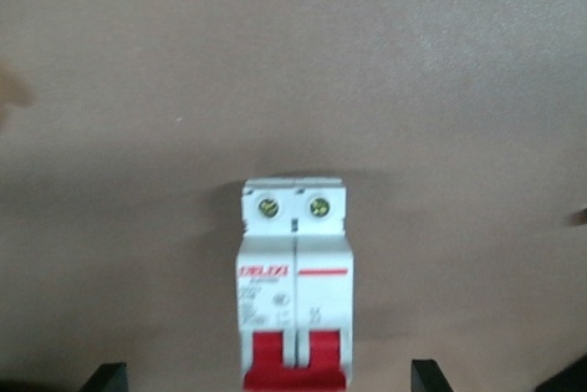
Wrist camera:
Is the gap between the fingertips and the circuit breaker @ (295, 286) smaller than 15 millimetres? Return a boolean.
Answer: false
